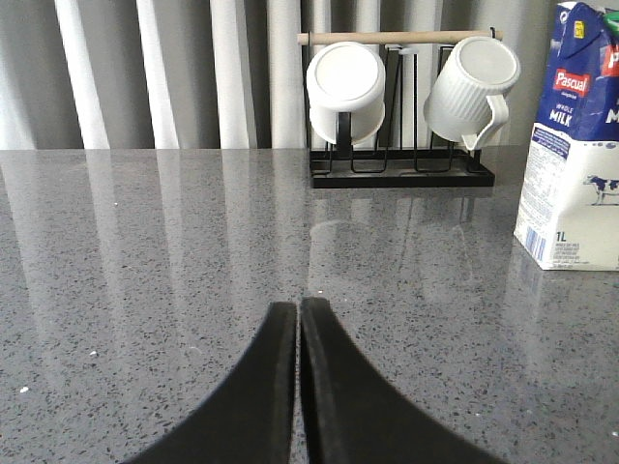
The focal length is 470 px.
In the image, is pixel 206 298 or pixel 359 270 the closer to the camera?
pixel 206 298

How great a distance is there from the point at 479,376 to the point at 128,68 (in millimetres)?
691

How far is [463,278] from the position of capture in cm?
37.8

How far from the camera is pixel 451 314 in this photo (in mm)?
332

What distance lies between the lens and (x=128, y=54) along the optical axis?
0.746 metres

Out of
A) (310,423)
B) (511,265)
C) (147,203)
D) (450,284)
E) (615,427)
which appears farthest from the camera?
(147,203)

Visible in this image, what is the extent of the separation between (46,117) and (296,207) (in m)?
0.495

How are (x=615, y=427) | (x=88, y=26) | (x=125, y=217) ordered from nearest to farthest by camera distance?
(x=615, y=427), (x=125, y=217), (x=88, y=26)

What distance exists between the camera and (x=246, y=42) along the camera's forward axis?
2.299 ft

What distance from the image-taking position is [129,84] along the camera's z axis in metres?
0.761

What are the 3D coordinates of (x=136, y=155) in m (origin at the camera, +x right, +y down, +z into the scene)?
(-0.265, -0.085, 0.728)

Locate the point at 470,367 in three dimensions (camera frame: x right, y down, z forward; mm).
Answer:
(95, 93, 282)

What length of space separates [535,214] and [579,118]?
0.089 metres

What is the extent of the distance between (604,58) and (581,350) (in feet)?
0.633

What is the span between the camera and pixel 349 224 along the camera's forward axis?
47.8 centimetres

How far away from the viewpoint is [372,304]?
0.345 meters

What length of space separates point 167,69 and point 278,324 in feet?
2.262

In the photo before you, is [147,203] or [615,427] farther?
[147,203]

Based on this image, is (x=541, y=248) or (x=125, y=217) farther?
(x=125, y=217)

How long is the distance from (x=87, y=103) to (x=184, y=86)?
0.153 meters

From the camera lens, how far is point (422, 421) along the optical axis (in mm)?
66

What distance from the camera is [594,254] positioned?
1.226 feet

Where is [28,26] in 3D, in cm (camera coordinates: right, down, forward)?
(-42.2, -27.6, 71.6)
